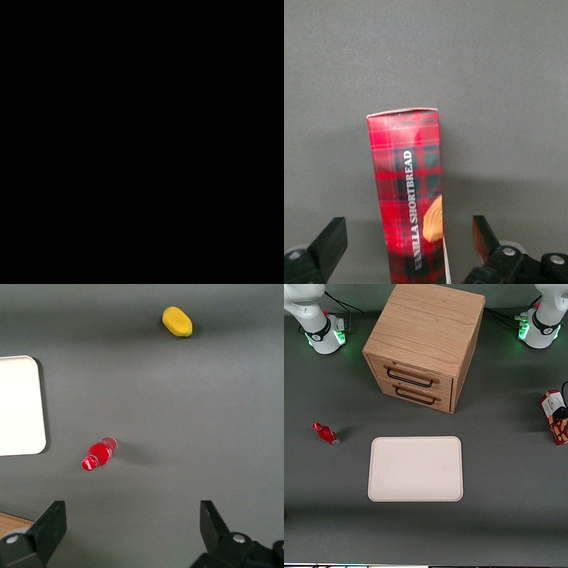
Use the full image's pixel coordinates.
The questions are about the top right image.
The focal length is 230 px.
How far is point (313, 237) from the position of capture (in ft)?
0.77

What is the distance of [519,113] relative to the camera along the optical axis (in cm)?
23.0

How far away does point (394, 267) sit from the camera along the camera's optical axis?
0.466 feet

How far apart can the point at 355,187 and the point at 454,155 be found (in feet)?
0.34

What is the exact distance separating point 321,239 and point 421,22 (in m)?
0.20

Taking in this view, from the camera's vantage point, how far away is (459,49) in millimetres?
222

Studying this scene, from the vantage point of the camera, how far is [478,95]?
0.23 m

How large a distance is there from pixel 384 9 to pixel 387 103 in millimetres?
87

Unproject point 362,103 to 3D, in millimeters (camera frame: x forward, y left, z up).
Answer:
(223, 62, 38)

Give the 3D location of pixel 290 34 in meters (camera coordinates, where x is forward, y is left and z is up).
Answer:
(0.215, 0.128, 0.101)

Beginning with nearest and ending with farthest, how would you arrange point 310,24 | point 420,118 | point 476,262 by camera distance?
1. point 420,118
2. point 310,24
3. point 476,262

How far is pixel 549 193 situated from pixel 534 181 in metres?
0.02

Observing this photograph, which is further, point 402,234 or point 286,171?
point 286,171

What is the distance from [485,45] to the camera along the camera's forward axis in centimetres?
22.3

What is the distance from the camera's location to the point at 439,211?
0.14 m

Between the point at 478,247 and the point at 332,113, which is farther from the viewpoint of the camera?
the point at 332,113

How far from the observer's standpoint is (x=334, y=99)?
0.22 meters
